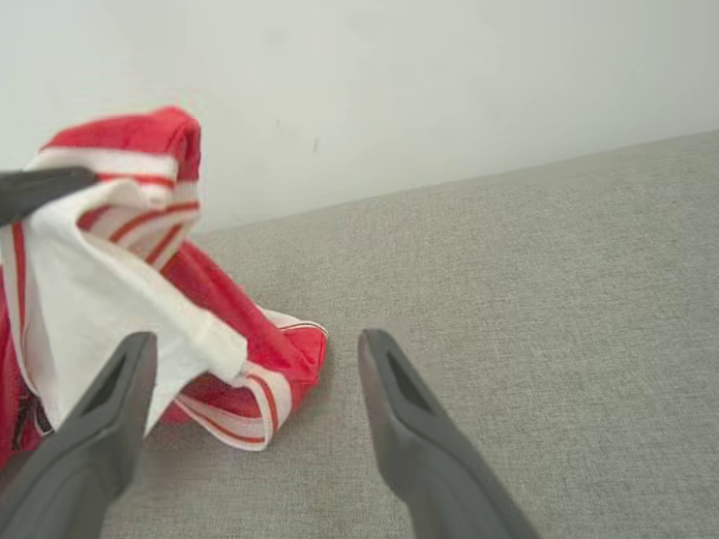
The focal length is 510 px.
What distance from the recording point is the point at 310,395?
0.256 m

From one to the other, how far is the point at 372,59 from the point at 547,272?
0.296 meters

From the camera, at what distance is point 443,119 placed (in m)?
0.533

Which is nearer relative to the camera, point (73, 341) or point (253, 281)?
point (73, 341)

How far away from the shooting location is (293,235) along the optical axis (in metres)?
0.404

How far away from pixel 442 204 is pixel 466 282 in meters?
0.105

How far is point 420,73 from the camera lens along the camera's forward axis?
0.506 metres

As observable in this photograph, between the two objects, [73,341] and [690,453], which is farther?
[690,453]

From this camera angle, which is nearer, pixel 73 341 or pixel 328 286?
pixel 73 341

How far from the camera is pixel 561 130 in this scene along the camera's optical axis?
54.0 cm

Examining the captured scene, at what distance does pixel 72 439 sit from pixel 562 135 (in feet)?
1.812

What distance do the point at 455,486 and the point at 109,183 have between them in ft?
0.455

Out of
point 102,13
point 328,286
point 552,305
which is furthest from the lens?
point 102,13

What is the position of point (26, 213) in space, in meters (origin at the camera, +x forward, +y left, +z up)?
(0.142, 0.103, 0.018)

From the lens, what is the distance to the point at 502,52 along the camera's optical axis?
495mm

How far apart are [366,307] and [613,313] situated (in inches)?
4.88

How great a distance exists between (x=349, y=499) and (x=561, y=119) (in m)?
0.447

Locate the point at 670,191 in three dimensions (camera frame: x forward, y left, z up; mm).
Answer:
(350, -191, 48)

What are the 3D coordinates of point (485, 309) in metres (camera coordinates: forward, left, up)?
(0.285, -0.066, -0.022)

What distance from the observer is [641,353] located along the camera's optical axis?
0.248 m

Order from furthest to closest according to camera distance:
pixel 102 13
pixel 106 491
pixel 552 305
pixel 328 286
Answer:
pixel 102 13
pixel 328 286
pixel 552 305
pixel 106 491

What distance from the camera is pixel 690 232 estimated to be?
0.312 metres

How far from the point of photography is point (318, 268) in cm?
34.7
